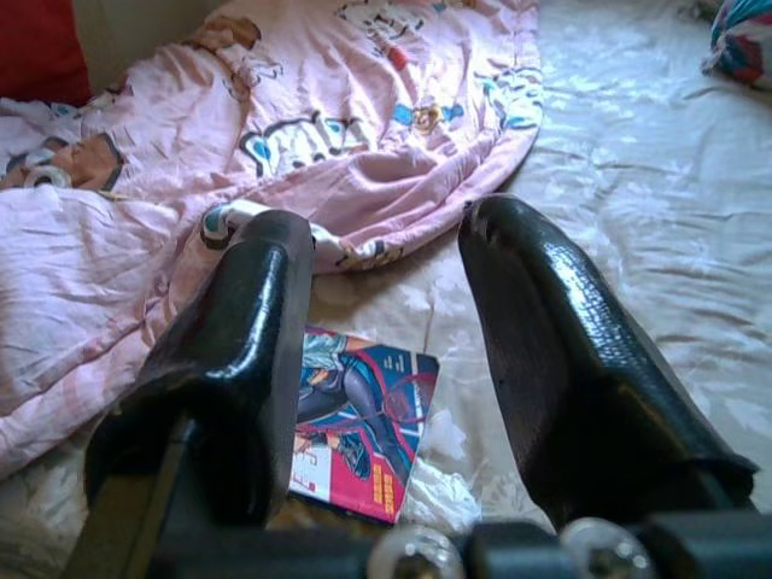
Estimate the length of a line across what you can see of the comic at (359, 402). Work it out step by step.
Physical span ≈ 14.1 cm
Endpoints: (333, 506), (374, 343)
Span in the image = sqrt((374 - 333)^2 + (506 - 343)^2) = 168 px
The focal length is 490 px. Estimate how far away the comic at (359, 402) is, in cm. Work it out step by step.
Distance = focal length * physical span / span in the image = 490 * 14.1 / 168 = 41.1 cm
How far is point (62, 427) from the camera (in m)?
0.380
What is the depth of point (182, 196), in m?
0.572
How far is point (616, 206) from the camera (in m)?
0.612
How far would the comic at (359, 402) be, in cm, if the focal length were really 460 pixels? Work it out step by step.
Distance = focal length * physical span / span in the image = 460 * 14.1 / 168 = 38.6 cm
